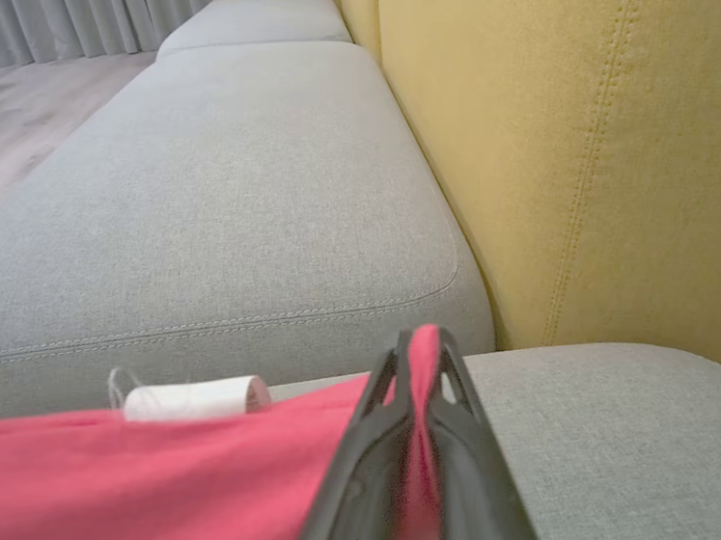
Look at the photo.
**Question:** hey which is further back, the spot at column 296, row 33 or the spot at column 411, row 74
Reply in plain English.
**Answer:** Out of the spot at column 296, row 33 and the spot at column 411, row 74, the one further from the camera is the spot at column 296, row 33.

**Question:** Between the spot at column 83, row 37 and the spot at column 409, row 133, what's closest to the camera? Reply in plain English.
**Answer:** Between the spot at column 83, row 37 and the spot at column 409, row 133, the one closer to the camera is the spot at column 409, row 133.

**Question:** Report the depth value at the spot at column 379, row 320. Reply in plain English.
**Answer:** The image puts the spot at column 379, row 320 at a depth of 0.410m.

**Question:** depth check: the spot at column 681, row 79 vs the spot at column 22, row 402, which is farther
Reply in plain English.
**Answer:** As for the spot at column 681, row 79 and the spot at column 22, row 402, the farther away is the spot at column 22, row 402.

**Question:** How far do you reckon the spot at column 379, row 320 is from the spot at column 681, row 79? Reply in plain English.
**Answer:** The distance of the spot at column 379, row 320 from the spot at column 681, row 79 is about 0.275m.

